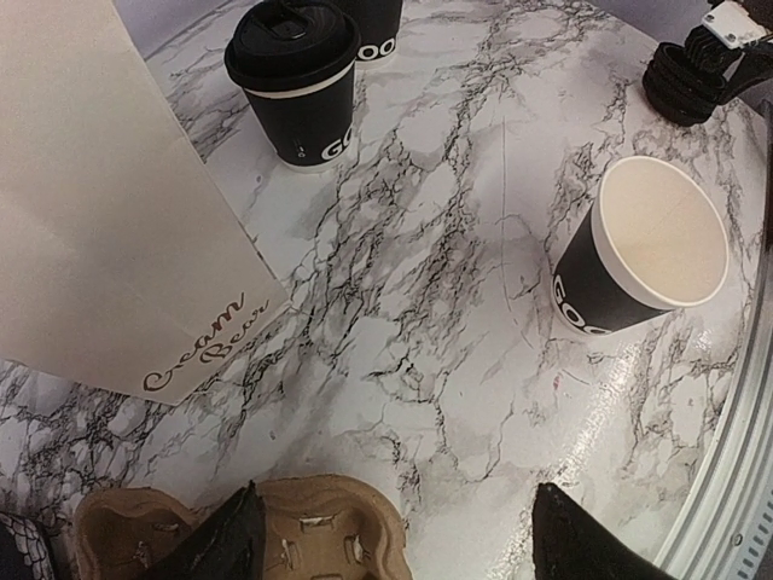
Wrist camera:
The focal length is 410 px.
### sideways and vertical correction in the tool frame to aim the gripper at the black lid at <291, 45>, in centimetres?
6.2 cm to the left, 13.8 cm up.

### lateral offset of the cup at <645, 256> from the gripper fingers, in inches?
6.3 in to the right.

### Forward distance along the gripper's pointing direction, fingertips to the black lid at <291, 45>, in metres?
Around 0.185 m.

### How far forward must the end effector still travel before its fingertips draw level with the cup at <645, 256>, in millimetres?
Around 158 mm.

